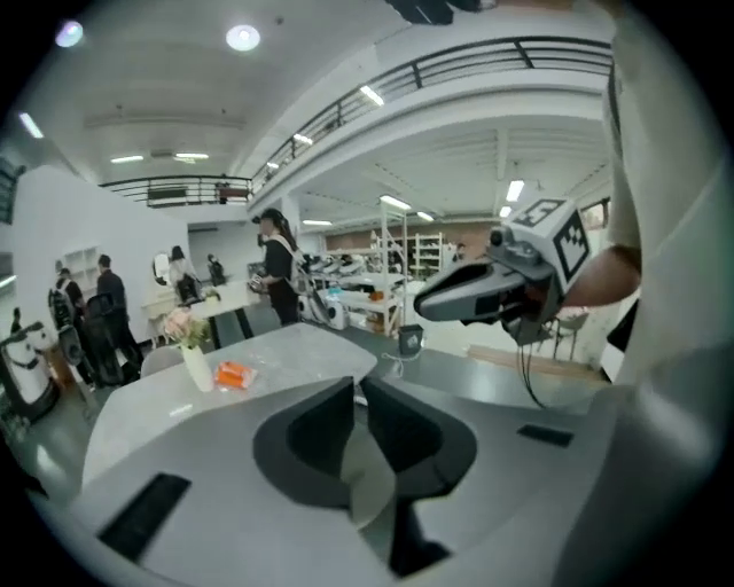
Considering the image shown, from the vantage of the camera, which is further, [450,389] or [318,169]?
[318,169]

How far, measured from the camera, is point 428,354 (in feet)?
5.718

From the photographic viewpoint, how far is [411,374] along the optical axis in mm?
1489

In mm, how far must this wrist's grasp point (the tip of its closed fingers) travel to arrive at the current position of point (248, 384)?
619

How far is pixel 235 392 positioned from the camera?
1.448ft

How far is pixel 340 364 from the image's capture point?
634 mm

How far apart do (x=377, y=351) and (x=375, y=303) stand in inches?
30.19

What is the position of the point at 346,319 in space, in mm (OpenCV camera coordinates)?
(-278, 387, 2450)

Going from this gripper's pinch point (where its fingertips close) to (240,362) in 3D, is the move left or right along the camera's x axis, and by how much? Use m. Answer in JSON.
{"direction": "left", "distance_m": 0.543}

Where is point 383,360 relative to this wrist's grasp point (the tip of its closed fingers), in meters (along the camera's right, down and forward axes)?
(0.172, 0.657, 1.607)

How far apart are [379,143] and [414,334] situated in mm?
2094

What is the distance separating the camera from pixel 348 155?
1793mm

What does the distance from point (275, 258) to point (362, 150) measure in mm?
1570

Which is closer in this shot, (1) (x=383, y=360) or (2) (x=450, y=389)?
(2) (x=450, y=389)

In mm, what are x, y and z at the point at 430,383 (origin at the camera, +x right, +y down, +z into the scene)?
(563, 799, 1357)

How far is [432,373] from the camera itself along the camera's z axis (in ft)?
4.834

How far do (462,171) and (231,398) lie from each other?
153.47 inches

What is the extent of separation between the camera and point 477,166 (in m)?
2.199

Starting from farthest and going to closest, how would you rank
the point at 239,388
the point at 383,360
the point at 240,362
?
1. the point at 383,360
2. the point at 240,362
3. the point at 239,388

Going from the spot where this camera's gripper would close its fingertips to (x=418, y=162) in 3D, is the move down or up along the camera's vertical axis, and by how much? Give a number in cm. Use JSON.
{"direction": "up", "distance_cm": 214.8}

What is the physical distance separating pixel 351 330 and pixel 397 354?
0.831 m

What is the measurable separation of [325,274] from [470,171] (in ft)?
10.396

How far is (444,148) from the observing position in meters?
1.839

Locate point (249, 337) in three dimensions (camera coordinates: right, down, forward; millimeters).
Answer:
(-1344, 522, 1735)

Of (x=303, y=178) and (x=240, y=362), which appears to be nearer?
(x=240, y=362)

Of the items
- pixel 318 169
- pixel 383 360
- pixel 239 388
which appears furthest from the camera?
pixel 318 169

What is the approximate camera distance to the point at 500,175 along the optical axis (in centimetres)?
202.5
